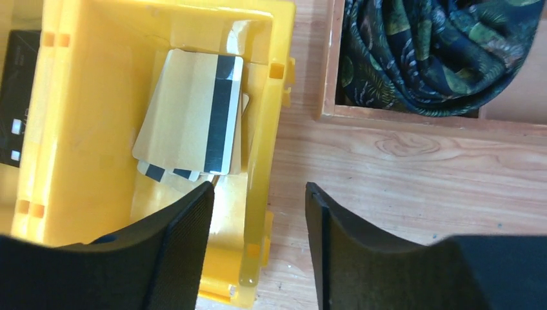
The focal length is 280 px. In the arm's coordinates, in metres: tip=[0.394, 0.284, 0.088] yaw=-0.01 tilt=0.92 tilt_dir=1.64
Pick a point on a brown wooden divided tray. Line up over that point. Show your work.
Brown wooden divided tray: at (502, 125)
Where the gripper would land: (259, 189)
Error right in the picture: about 0.135 m
Error up in the picture: about 0.036 m
Picture right, in the arm's axes = (cos(yaw), sin(yaw)) = (cos(-0.01), sin(-0.01)) = (1.000, -0.010)
Picture up, in the arm's axes = (-sin(yaw), cos(yaw)) = (0.010, 1.000)
Move = error right * picture right + error up * picture up = 0.135 * (1.000, -0.010) + 0.036 * (0.010, 1.000) = (0.135, 0.035) m
New position = tip + move = (0.394, 0.284) + (0.135, 0.035) = (0.529, 0.319) m
Distance to move = sqrt(0.135^2 + 0.035^2) = 0.139 m
Lined up to begin with (within 0.02 m)? 0.139 >= 0.02, so no
